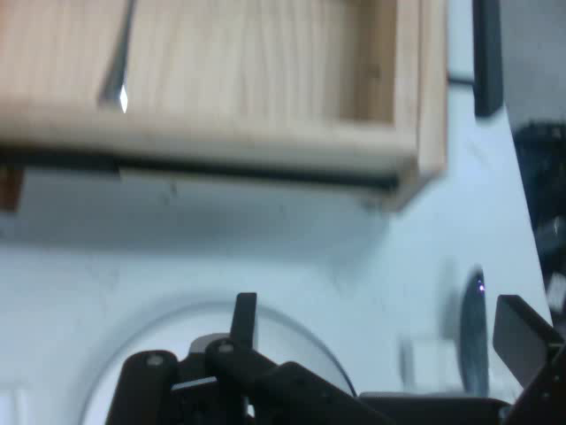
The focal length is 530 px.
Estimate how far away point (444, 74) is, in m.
0.33
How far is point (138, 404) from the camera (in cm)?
10.4
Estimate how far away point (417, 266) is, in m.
0.39
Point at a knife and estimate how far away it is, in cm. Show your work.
Location: (473, 347)
Endpoints: (459, 333), (486, 332)
Span in pixels = sqrt((486 - 459)^2 + (333 - 332)^2) = 27 px
Physical span ≈ 1.7 cm
Depth = focal length * physical span / span in pixels = 530 * 1.7 / 27 = 33.4 cm
